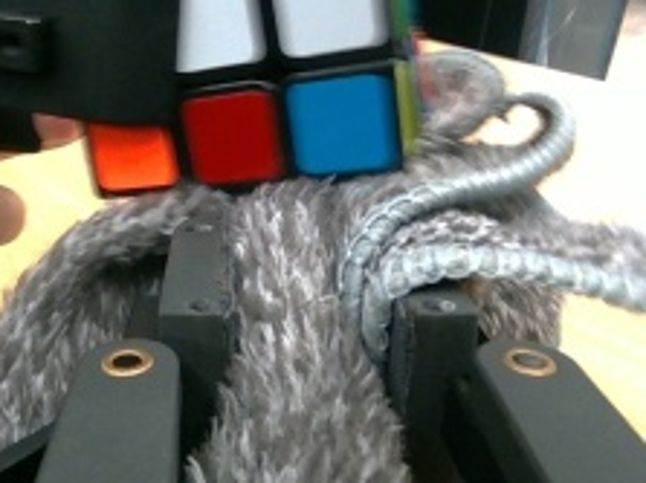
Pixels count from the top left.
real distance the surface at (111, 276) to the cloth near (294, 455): 42 millimetres
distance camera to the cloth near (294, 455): 71 millimetres
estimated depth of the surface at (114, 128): 103 millimetres
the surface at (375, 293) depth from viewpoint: 82 millimetres
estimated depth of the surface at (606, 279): 86 millimetres
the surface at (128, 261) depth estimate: 94 millimetres
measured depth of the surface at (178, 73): 99 millimetres
